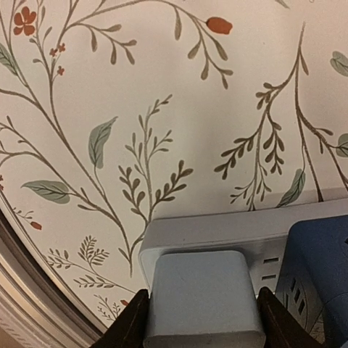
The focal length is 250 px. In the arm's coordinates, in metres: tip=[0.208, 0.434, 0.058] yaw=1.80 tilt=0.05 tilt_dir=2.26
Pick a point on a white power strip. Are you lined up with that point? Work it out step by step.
White power strip: at (258, 228)
Going straight down, the gripper lands at: (198, 231)
Gap right in the image ≈ 0.029 m
Gap up in the image ≈ 0.015 m
Image right, in the arm's axes = (cos(yaw), sin(yaw)) = (cos(1.80), sin(1.80)) = (-0.227, 0.974)
Image up, in the arm's axes = (-sin(yaw), cos(yaw)) = (-0.974, -0.227)
Move = gap right × image right + gap up × image up = 0.029 × (-0.227, 0.974) + 0.015 × (-0.974, -0.227) = (-0.021, 0.025) m
Goal = tip + move = (0.208, 0.434) + (-0.021, 0.025) = (0.187, 0.459) m
Distance to move = √((-0.021)² + 0.025²) = 0.033 m
Lined up (within 0.02 m)? 0.033 ≥ 0.02, so no
